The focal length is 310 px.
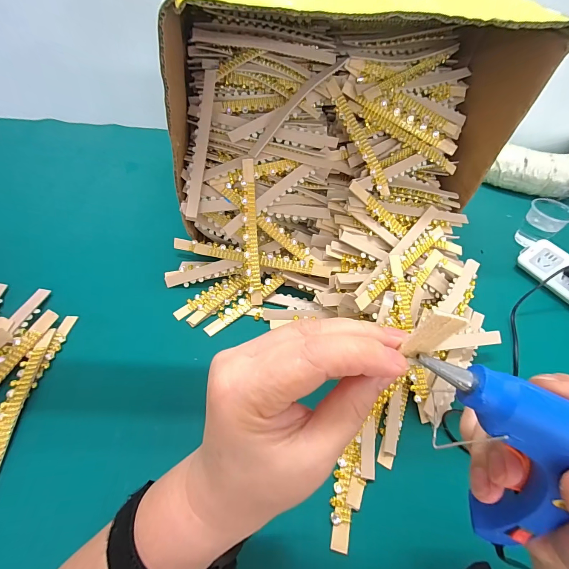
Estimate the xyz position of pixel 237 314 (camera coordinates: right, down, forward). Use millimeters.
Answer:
(-66, 42, 438)

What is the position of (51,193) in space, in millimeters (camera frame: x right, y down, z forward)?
(-462, -181, 621)

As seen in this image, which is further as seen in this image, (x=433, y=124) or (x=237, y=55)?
(x=433, y=124)

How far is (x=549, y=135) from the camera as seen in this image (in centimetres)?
82.5

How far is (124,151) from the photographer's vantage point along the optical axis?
0.721 metres

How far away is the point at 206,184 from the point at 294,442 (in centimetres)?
38.1

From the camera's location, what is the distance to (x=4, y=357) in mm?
357

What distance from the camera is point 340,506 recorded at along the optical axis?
0.301 meters

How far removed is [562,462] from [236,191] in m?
0.413

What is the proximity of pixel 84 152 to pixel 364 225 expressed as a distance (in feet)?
2.214

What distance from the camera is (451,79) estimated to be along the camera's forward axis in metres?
0.491

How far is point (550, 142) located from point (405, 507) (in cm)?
98.6

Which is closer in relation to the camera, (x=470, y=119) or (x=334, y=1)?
(x=334, y=1)

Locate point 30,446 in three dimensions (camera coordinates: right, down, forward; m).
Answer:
(-0.289, 0.184, 0.356)

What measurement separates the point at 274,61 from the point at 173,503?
0.524 meters

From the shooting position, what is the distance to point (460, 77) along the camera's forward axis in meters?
0.494

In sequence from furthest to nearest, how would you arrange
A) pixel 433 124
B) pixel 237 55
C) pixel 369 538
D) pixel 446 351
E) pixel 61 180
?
1. pixel 61 180
2. pixel 433 124
3. pixel 237 55
4. pixel 446 351
5. pixel 369 538

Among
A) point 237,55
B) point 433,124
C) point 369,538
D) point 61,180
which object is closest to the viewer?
point 369,538

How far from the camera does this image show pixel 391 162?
1.593ft

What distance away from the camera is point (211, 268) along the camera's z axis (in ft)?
1.520

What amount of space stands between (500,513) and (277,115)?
1.594ft

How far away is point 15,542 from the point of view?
0.358 metres

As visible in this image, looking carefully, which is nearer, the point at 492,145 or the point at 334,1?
the point at 334,1
